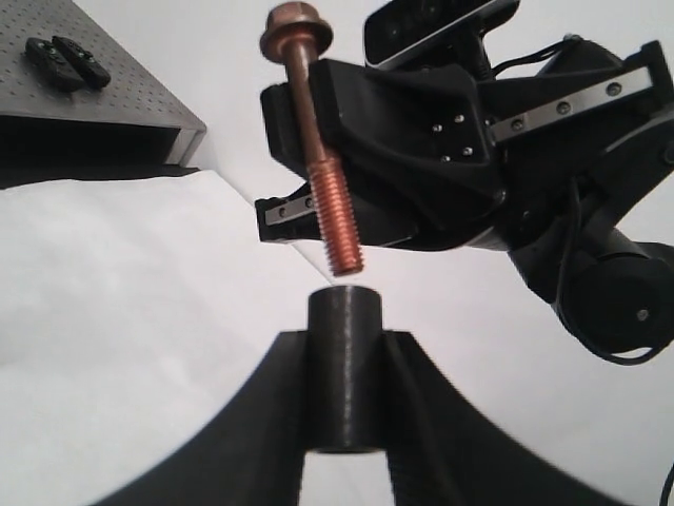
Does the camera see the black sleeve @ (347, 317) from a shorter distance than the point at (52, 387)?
Yep.
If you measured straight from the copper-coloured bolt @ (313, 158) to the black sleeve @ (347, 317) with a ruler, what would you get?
About 4.1 centimeters, straight-line.
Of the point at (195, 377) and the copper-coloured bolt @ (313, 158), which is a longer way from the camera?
The point at (195, 377) is the farther one.
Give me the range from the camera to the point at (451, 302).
Roughly 72.7 centimeters.
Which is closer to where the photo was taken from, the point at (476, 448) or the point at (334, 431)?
The closer one is the point at (476, 448).
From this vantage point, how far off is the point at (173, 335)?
52.4 centimeters.
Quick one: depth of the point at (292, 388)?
9.1 centimeters, roughly.
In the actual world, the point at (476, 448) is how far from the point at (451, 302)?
Roughly 67.4 centimeters in a straight line.
